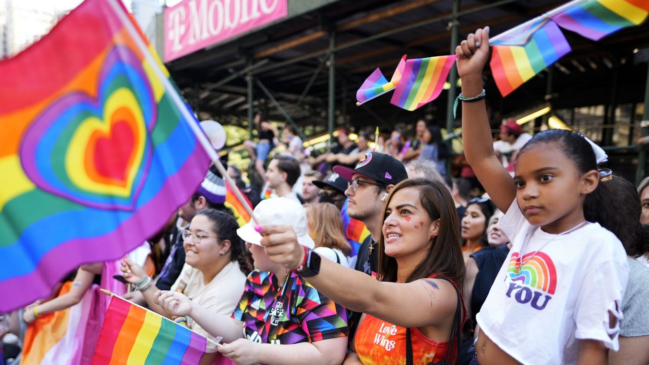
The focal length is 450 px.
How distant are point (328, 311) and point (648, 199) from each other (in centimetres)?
180

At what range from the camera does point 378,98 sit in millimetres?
14031

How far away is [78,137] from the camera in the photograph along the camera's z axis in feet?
5.11

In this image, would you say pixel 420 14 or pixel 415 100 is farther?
pixel 420 14

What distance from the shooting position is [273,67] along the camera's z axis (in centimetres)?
1005

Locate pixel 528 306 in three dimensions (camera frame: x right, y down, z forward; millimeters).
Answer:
(649, 395, 1447)

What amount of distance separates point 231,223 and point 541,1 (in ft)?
20.0

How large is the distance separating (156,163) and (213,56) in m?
9.50

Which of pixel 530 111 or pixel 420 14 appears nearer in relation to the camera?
pixel 420 14

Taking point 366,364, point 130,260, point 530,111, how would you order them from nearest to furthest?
point 366,364 → point 130,260 → point 530,111

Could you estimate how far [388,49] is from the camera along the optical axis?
9312mm

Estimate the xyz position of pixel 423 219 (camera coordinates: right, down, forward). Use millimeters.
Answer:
(457, 172, 2094)

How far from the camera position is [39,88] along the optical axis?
4.90ft

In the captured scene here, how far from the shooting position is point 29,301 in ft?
4.81

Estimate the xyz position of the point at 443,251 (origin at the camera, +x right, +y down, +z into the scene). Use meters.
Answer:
(0.55, 0.31, 2.08)

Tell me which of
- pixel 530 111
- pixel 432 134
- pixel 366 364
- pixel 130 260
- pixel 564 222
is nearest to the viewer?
pixel 564 222

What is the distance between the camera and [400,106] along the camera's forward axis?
2.11 m

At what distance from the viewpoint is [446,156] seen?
22.3 feet

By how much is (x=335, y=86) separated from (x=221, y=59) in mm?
3309

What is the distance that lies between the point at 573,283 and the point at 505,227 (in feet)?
1.37

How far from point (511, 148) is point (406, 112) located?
7.90 metres

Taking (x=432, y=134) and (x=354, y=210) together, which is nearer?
(x=354, y=210)

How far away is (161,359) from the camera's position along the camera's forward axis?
7.71 ft
